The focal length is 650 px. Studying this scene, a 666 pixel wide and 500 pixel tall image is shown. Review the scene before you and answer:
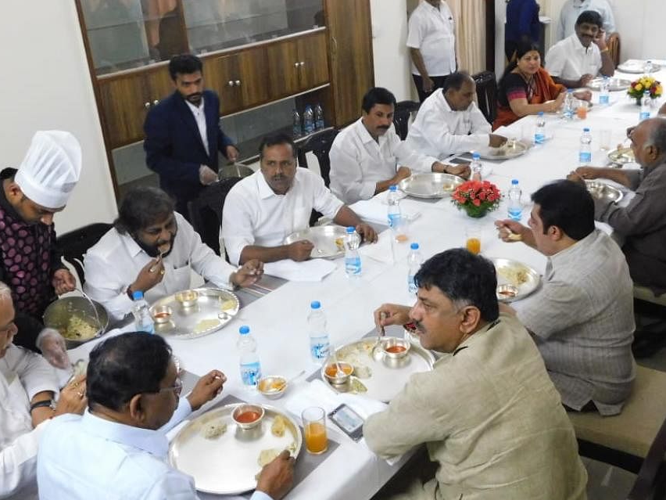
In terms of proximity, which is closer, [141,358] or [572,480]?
[141,358]

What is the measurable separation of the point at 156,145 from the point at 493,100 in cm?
327

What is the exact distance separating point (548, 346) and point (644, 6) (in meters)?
6.31

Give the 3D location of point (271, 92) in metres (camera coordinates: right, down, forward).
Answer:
(-0.55, -1.41, 5.78)

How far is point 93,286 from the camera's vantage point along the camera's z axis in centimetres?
278

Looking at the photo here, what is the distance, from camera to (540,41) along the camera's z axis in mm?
8397

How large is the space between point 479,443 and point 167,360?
2.71 ft

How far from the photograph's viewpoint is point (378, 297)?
2696 mm

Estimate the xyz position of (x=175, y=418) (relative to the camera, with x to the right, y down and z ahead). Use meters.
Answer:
(-0.49, 0.52, 2.05)

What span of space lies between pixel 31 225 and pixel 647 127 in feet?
9.28

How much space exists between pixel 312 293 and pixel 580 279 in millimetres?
1085

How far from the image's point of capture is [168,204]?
2754 millimetres

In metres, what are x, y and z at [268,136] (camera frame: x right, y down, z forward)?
(-0.33, -0.58, 3.32)

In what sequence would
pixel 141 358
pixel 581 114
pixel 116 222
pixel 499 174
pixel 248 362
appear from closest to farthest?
pixel 141 358 → pixel 248 362 → pixel 116 222 → pixel 499 174 → pixel 581 114

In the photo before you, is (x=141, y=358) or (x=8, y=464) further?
(x=8, y=464)

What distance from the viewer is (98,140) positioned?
15.2 feet

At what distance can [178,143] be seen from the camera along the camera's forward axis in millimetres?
4165

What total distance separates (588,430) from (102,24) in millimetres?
4052

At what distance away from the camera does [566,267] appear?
228cm

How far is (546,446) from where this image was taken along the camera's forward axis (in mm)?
1717

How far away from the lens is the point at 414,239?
3.19 metres

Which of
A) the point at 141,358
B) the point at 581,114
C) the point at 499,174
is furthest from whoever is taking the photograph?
the point at 581,114

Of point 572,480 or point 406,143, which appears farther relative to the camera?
point 406,143
